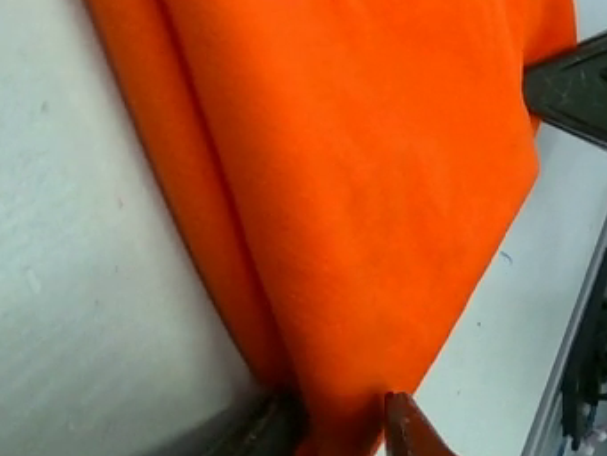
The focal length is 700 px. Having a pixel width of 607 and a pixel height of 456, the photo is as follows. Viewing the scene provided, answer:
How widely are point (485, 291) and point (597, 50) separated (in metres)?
0.103

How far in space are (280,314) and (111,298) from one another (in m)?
0.034

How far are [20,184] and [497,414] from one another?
10.79 inches

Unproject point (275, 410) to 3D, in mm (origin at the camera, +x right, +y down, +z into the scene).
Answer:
(-5, 34, 129)

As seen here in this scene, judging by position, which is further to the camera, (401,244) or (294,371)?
(401,244)

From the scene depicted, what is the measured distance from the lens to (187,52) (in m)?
0.109

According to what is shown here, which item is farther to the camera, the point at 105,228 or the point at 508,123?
the point at 508,123

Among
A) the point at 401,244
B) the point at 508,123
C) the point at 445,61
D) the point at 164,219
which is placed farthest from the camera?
the point at 508,123

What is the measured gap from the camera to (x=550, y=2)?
0.870 feet

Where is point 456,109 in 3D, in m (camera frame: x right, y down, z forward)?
(0.043, -0.033, 0.196)

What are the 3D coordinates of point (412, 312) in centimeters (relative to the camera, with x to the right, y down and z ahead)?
(2.7, 2.1, 17.1)

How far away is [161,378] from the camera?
0.120m

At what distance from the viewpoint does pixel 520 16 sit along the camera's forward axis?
245 mm

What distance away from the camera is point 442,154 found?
0.188 meters

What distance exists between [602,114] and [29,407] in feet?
0.762

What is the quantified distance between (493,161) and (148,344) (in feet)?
0.461

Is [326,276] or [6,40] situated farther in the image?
[326,276]

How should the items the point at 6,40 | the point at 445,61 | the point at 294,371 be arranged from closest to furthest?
the point at 6,40, the point at 294,371, the point at 445,61

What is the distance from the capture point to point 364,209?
149mm

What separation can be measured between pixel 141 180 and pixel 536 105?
18.9 cm

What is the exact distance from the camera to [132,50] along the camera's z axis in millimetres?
105

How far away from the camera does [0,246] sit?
3.68 inches

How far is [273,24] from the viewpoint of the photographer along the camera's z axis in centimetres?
11.6
